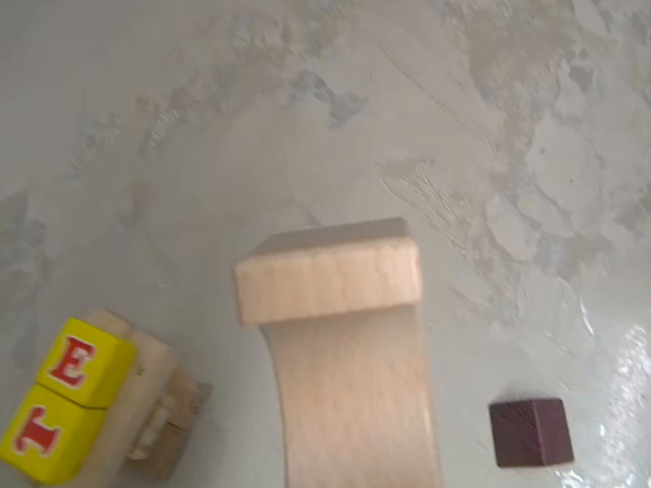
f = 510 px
**Which side is the dark brown cube seen at (529, 435) on compared to the red letter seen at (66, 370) in the image, right or left?**
right

**Is the width of the dark brown cube seen at (529, 435) shorter than 2 cm?**
no

